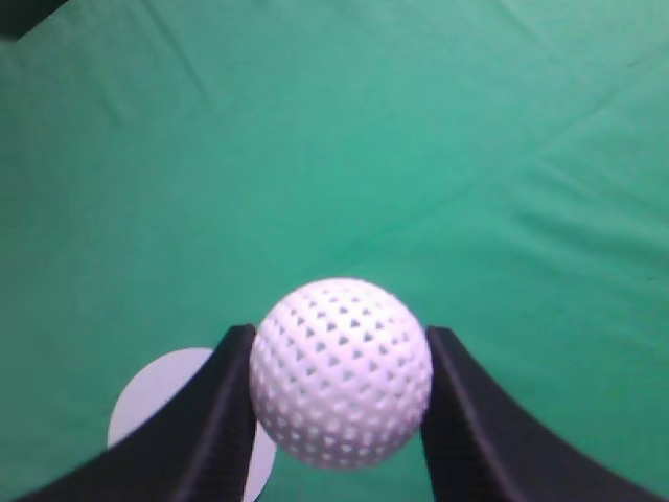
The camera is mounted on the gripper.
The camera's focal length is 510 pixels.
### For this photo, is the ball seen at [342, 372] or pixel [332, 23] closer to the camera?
The ball seen at [342, 372] is closer to the camera.

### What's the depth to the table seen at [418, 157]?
Approximately 14.2 inches.

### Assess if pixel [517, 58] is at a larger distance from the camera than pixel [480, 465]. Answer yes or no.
Yes

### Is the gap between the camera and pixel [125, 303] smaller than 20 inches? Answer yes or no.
Yes

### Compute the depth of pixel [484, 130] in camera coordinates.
Around 13.8 inches.

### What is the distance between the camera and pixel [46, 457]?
15.3 inches or so.

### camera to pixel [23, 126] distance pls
Its depth is about 18.8 inches.

